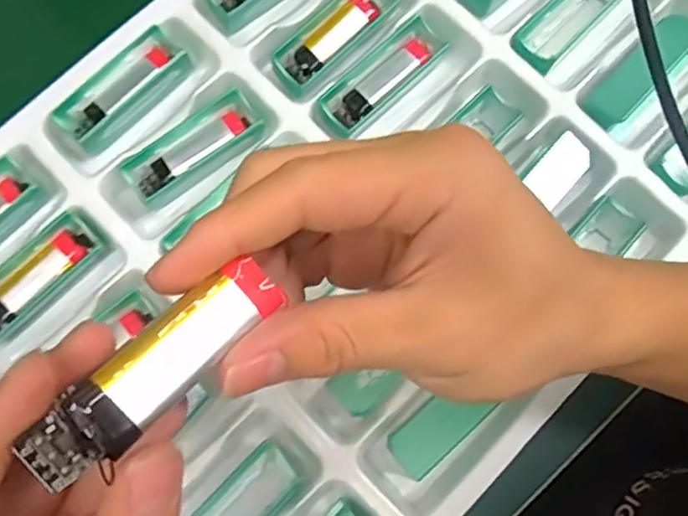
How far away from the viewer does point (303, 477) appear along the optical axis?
1.051 feet

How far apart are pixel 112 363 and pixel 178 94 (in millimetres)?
259

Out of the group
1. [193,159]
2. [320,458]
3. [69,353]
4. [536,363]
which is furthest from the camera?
[193,159]

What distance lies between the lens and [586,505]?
13.35 inches

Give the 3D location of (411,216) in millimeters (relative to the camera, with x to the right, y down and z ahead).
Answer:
(17, -10, 162)

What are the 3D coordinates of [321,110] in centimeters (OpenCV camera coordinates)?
(-1.3, -8.3, 36.1)

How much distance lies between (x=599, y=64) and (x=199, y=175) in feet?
0.773

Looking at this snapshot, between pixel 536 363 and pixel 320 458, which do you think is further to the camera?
pixel 320 458

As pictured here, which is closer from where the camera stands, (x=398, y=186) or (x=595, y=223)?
(x=398, y=186)

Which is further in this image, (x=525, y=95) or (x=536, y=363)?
(x=525, y=95)

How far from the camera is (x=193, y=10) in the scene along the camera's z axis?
373mm

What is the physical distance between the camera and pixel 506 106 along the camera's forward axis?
0.363m

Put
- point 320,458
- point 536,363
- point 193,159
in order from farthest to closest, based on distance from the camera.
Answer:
point 193,159 > point 320,458 > point 536,363

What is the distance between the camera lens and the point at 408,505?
326mm

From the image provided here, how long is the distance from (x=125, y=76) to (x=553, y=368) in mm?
290

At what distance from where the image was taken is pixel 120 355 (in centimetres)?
14.6

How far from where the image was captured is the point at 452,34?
0.377 m

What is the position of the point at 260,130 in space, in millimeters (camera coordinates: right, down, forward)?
(-47, -72, 362)

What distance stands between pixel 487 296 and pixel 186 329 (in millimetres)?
75

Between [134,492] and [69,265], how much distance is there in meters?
0.234

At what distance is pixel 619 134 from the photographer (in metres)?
0.359

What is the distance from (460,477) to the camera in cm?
33.1

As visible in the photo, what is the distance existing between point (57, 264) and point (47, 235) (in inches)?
0.65
